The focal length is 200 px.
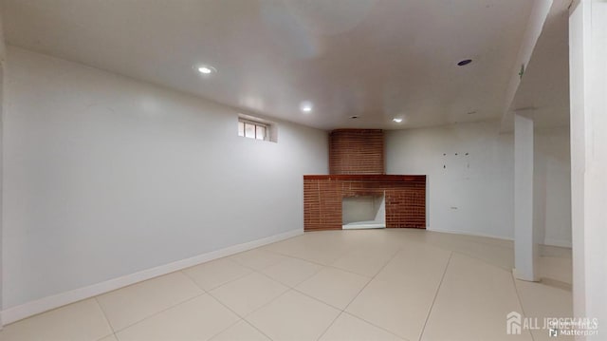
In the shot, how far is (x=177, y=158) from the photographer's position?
277cm

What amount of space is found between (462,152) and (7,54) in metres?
6.79

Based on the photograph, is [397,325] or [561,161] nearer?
[397,325]

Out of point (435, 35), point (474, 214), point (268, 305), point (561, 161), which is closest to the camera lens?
point (435, 35)

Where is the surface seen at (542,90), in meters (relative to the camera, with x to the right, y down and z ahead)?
(2.28, -0.76, 1.91)

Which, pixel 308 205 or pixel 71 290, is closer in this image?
pixel 71 290

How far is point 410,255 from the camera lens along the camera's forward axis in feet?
10.5

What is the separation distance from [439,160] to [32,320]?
6.55m

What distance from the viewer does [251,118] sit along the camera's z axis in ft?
12.4

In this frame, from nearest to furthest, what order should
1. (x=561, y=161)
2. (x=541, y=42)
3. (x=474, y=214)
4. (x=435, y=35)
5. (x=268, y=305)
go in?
1. (x=541, y=42)
2. (x=435, y=35)
3. (x=268, y=305)
4. (x=561, y=161)
5. (x=474, y=214)

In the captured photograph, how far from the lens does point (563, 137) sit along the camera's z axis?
3.48 meters

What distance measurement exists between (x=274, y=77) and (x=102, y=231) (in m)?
2.54

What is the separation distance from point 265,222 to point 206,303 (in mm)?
1897

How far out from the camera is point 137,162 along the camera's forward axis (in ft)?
7.95

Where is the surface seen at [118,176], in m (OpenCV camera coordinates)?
(-2.12, 0.07, 2.28)

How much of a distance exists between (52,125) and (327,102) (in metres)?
3.11

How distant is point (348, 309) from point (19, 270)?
294 centimetres

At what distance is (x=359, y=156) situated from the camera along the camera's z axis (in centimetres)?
516

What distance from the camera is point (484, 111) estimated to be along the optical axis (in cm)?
362

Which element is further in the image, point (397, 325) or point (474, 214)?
point (474, 214)

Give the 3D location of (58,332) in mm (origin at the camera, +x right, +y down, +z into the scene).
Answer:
(-1961, 1297, 1598)

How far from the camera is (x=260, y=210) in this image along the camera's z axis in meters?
3.76

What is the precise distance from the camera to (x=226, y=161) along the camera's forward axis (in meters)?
3.29
